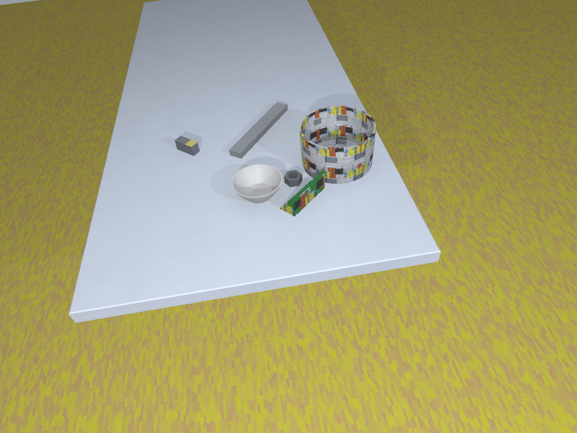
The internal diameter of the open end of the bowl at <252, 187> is 10 cm.
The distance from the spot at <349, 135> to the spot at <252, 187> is 25 cm.
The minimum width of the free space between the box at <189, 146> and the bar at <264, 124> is 7 cm.
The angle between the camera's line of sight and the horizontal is 45°.
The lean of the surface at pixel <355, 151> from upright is 1°.
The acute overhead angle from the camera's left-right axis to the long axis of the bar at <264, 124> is 62°.
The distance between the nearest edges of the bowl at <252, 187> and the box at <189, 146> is 16 cm.
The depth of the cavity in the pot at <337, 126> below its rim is 8 cm.
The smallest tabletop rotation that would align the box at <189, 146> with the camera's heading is 52°.
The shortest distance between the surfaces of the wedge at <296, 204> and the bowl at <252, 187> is 3 cm.
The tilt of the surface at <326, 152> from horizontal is 90°.
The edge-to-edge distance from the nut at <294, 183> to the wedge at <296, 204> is 1 cm.
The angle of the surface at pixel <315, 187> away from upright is 0°.
